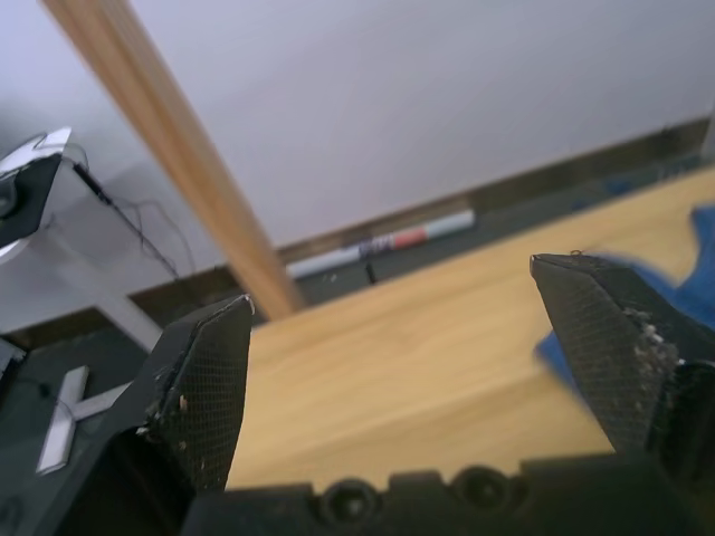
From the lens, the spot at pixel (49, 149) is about 85.4 cm away.
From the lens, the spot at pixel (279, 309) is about 37.8 cm away.
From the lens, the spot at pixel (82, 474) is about 6.4 cm away.
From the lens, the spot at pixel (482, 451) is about 26.7 cm away.
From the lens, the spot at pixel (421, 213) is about 128.8 cm away.
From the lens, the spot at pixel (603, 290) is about 7.5 cm away.
